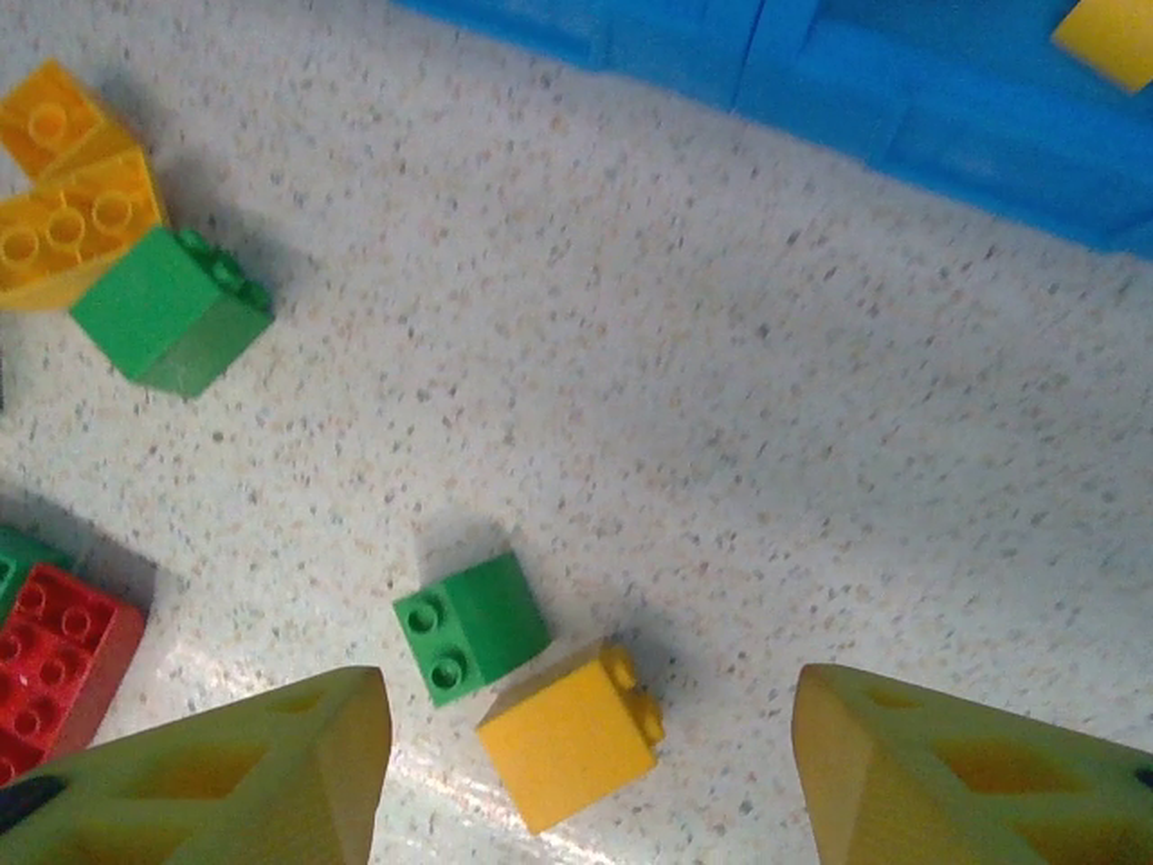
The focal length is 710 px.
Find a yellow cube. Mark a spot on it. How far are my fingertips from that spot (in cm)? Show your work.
Where the fingertips would meet: pixel (589, 701), depth ~ 9.3 cm
Yellow cube: pixel (570, 734), depth ~ 18.5 cm
Forward = object depth - fingertip depth = 18.5 - 9.3 = 9.2 cm
Right of the fingertips ~ -0.4 cm
Down from the fingertips ~ 4.3 cm
Distance = sqrt(forward**2 + right**2 + down**2) = sqrt(9.2**2 + (-0.4)**2 + 4.3**2) = 10.2 cm
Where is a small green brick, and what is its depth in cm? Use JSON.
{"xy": [22, 550], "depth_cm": 22.0}
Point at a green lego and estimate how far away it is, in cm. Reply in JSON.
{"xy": [173, 314], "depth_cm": 20.5}
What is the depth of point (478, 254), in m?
0.232
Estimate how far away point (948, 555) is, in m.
0.211
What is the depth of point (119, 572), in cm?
23.1
